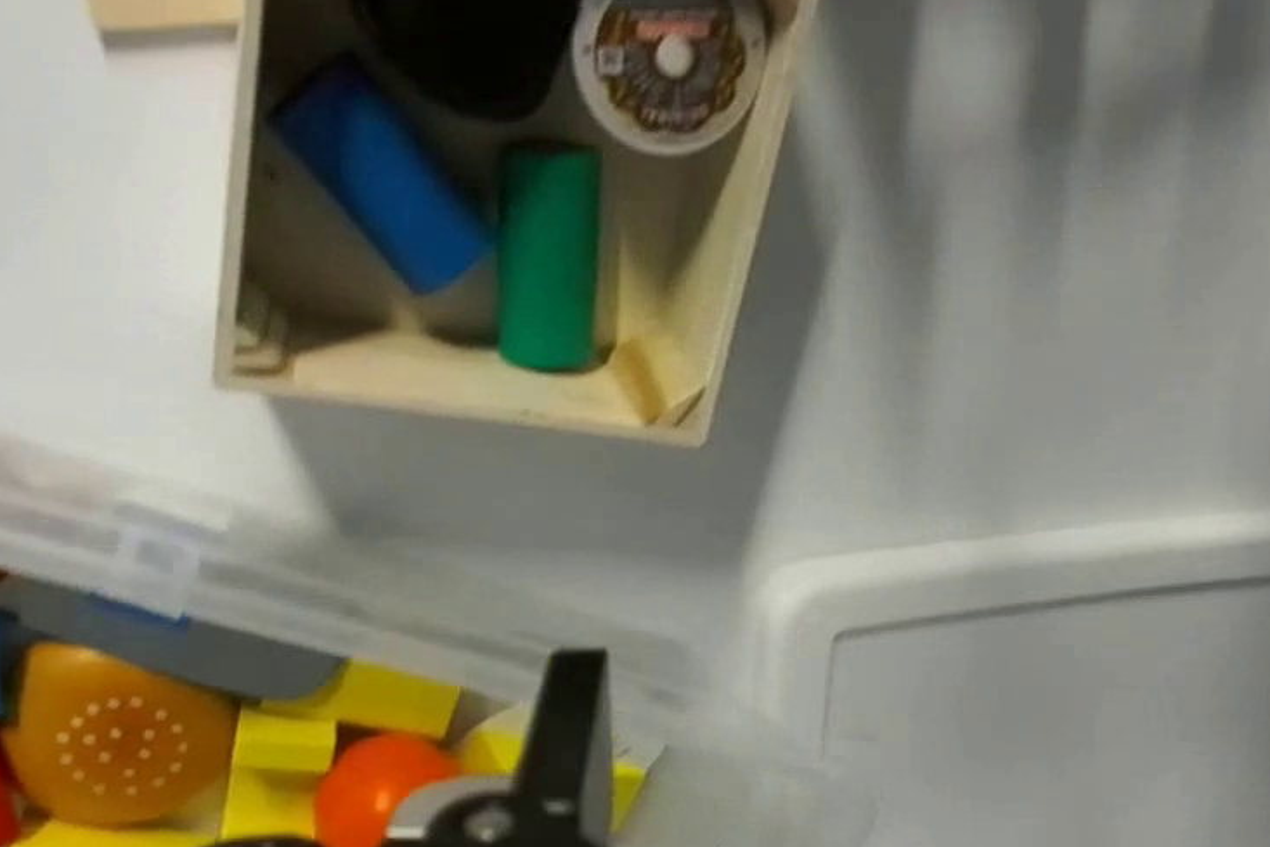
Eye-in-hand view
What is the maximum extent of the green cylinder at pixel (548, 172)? roughly 2.5 inches
